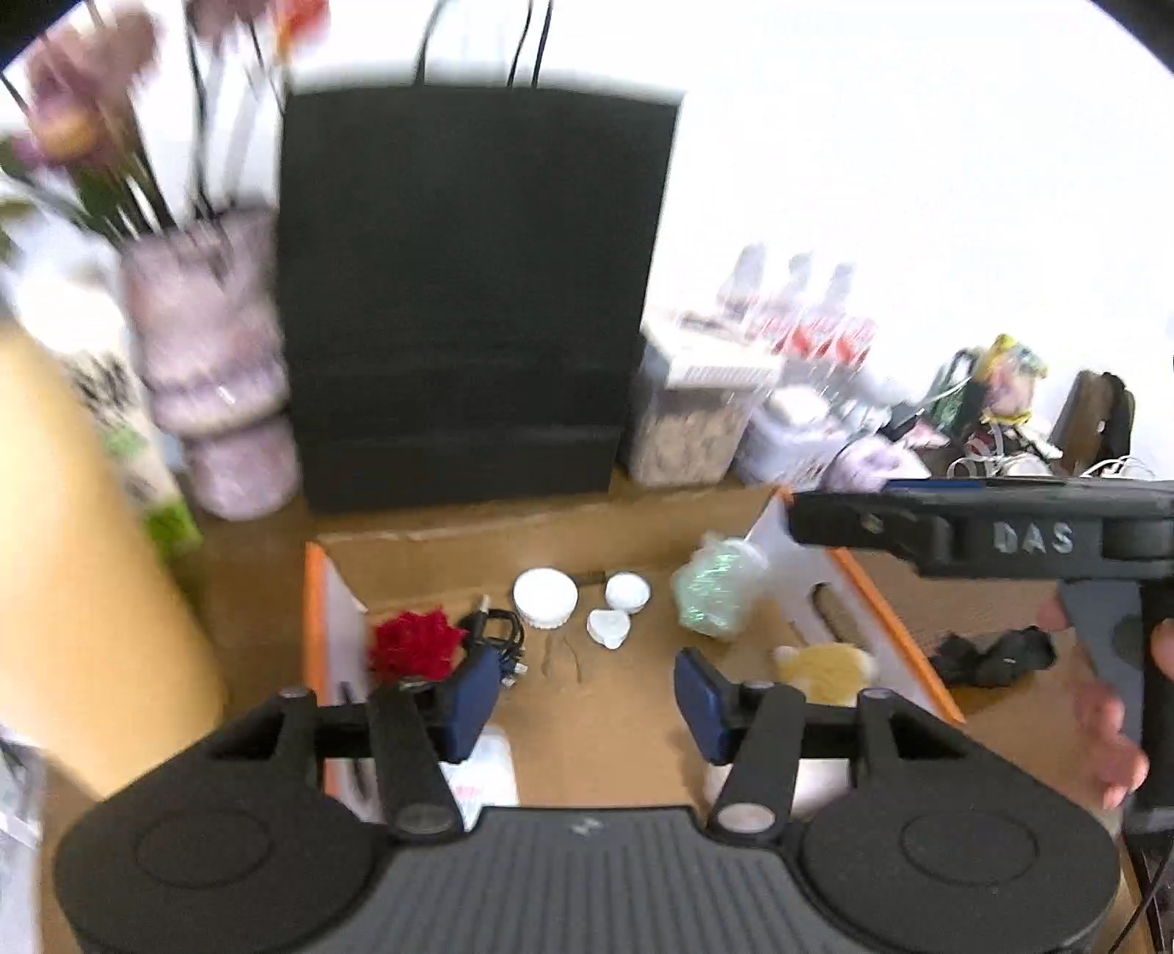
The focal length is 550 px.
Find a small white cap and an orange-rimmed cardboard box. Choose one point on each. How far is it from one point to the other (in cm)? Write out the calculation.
Small white cap: pixel (544, 594), depth: about 35.5 cm
Orange-rimmed cardboard box: pixel (593, 726), depth: about 30.8 cm
Gap across the image: about 8.0 cm
Depth gap = 35.5 - 30.8 = 4.7 cm
Straight-line distance = sqrt(gap across the image^2 + depth gap^2) = sqrt(8.0^2 + 4.7^2) = 9.3 cm
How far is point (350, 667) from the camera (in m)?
0.271
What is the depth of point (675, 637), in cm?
36.3
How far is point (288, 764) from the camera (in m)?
0.070
